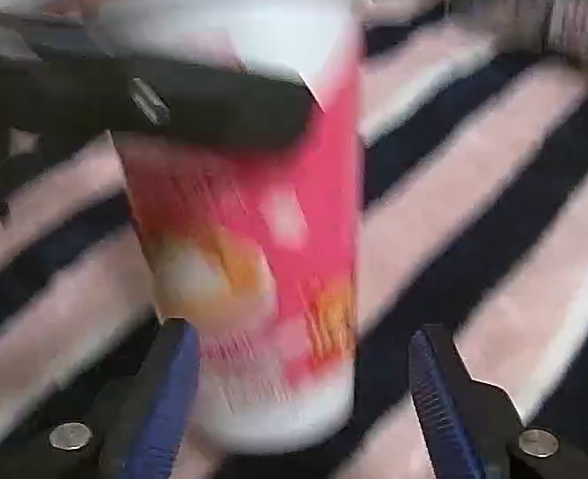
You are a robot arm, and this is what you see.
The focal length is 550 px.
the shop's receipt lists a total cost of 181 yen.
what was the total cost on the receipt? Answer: the total was 181 yen.
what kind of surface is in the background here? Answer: it's a soft-looking fabric with pale pink, white and dark navy stripes.
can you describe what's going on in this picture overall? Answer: a pink and white cup with printed pictures on it is in the middle of a blurry shot, with striped fabric behind it. a dark bar-shaped thing crosses in front of it from the left, and two black and blue gripper fingers show at the bottom.
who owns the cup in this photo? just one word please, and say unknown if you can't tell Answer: unknown
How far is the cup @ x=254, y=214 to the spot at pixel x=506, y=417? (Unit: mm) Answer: about 69 millimeters
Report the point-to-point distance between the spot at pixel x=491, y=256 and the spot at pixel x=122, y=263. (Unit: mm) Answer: about 153 millimeters
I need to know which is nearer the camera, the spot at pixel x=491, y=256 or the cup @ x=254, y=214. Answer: the cup @ x=254, y=214
